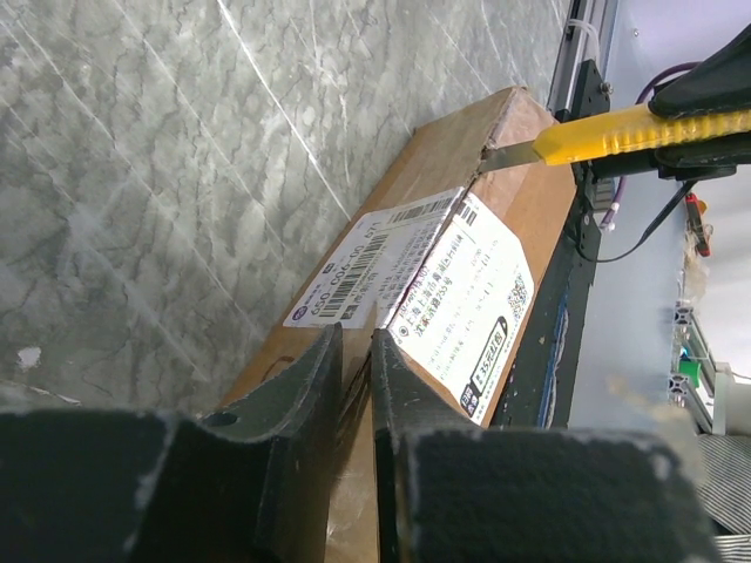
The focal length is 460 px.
Operator: Which way should the gripper drift, right or left, to bump into the yellow knife near (629, 129)?
Robot: right
Operator: If you numbered the white label near (458, 321) and the yellow knife near (629, 129) from right to left, which would get number 1: the white label near (458, 321) or the yellow knife near (629, 129)?
Robot: the yellow knife
